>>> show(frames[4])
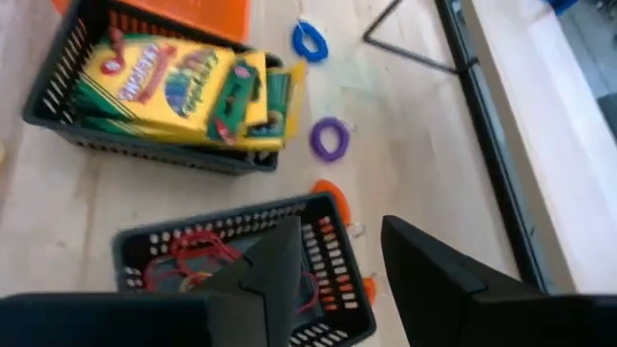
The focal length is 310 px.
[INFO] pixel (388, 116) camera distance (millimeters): 409
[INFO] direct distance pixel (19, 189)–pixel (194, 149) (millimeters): 112
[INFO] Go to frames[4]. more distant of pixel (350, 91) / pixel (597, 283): pixel (350, 91)
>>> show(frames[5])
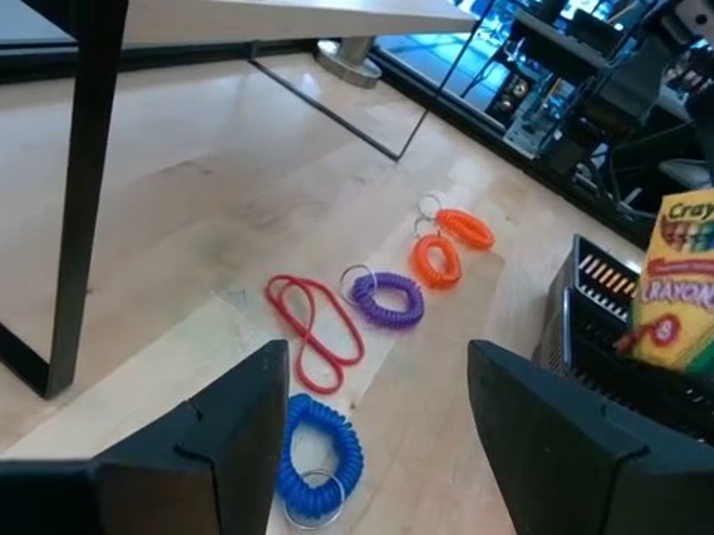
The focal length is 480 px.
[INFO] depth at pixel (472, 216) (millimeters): 465
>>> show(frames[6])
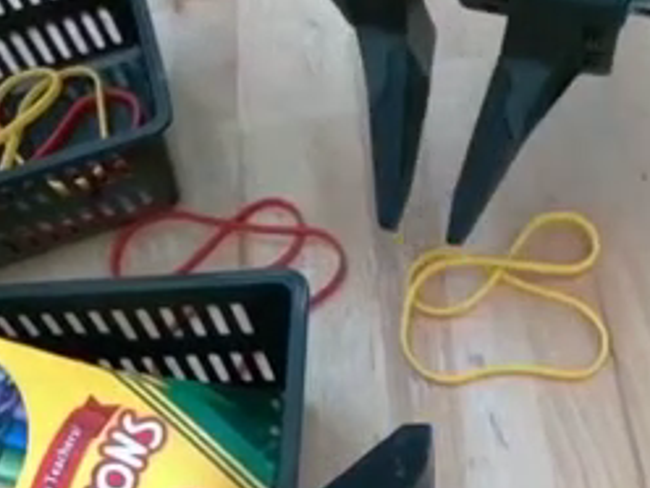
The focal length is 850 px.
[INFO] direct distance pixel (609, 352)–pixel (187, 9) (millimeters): 233
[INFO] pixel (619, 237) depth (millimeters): 278
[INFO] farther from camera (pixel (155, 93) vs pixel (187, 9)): pixel (187, 9)
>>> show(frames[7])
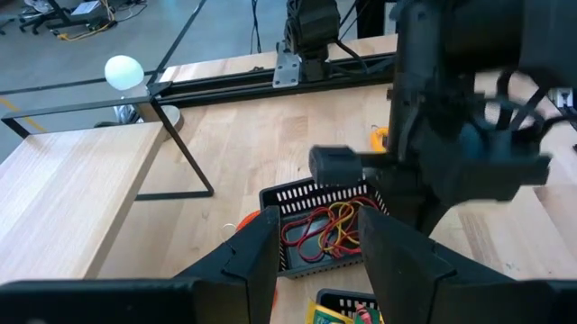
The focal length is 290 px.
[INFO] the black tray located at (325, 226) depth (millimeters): 368
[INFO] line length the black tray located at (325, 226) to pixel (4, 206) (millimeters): 339
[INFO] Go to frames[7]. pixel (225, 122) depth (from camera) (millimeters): 552
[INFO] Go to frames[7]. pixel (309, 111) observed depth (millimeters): 528
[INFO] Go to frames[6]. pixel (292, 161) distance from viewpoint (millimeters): 324
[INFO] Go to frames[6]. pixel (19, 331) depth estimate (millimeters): 257
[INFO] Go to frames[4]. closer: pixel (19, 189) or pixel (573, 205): pixel (19, 189)
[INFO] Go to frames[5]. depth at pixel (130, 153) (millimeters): 308
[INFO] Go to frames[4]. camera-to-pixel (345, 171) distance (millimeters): 340
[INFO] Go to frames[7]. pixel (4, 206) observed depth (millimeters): 287
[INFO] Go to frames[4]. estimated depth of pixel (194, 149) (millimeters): 240
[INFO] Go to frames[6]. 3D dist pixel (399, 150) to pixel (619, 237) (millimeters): 87
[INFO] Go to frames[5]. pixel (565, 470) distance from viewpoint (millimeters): 70
